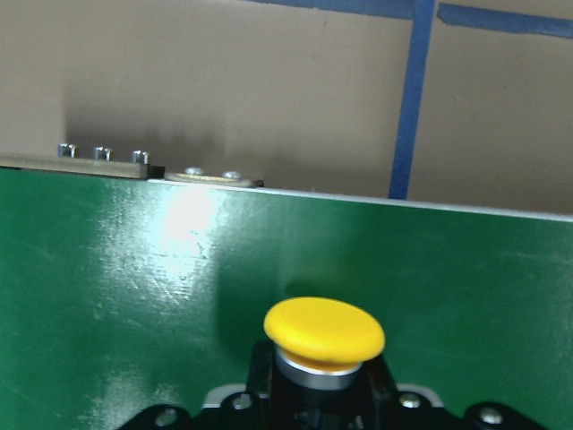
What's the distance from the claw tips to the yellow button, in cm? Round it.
3 centimetres
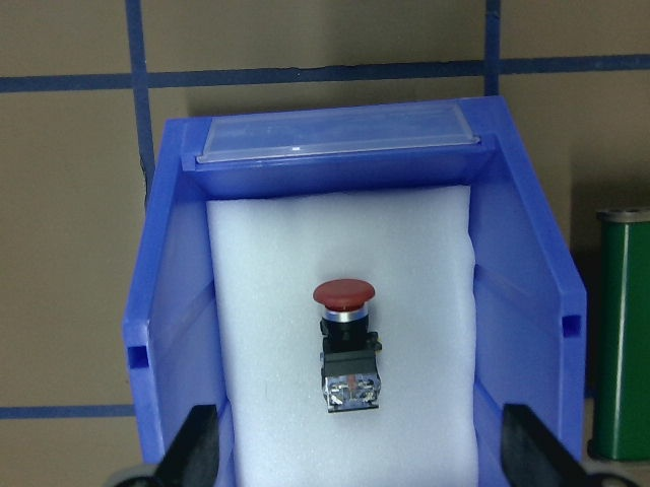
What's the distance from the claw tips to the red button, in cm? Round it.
12 centimetres
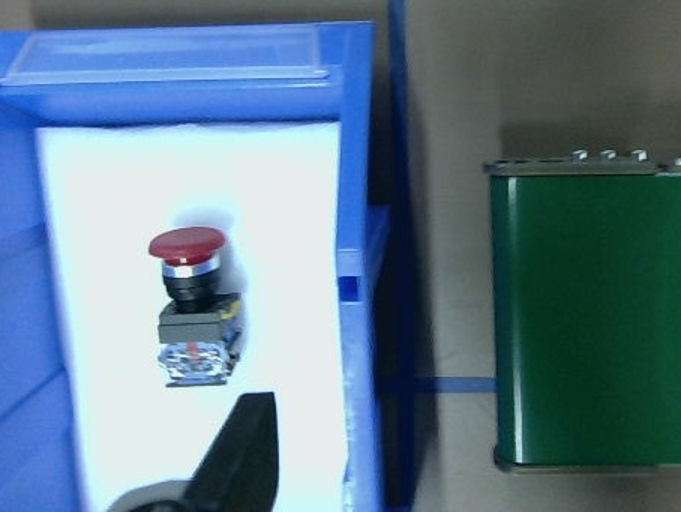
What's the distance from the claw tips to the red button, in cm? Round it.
23 centimetres
